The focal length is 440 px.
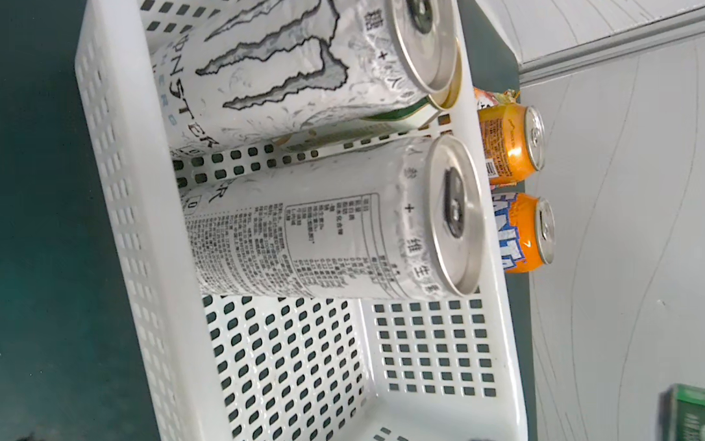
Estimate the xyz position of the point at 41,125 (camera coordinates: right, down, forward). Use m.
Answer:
(-0.140, -0.041, 0.172)

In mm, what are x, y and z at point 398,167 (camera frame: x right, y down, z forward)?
(14, -17, 151)

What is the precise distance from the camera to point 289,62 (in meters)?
0.148

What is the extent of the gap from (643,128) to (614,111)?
0.049 metres

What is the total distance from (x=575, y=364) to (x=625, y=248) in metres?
0.189

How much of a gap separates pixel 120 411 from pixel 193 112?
0.456 feet

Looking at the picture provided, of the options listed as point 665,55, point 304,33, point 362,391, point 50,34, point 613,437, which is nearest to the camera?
point 304,33

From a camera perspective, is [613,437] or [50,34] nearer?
[50,34]

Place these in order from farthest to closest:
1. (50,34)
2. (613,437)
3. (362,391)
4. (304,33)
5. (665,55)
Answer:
(665,55)
(613,437)
(362,391)
(50,34)
(304,33)

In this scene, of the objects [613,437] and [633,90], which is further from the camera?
[633,90]

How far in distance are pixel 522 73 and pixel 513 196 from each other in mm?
579

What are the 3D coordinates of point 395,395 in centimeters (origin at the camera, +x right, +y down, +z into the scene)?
(3.0, 12.9, 36.0)

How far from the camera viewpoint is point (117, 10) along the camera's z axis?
4.09 inches

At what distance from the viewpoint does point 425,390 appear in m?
0.348

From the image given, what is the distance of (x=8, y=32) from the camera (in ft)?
0.533

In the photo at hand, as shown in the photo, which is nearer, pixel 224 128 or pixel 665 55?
pixel 224 128

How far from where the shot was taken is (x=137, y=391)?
0.201 m

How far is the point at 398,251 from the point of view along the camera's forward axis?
0.147 m

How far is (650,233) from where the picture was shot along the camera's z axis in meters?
0.783

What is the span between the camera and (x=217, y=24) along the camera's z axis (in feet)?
0.546

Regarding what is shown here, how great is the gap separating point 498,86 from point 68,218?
27.47 inches

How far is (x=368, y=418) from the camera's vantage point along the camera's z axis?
1.169ft

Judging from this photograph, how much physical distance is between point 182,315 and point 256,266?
66mm
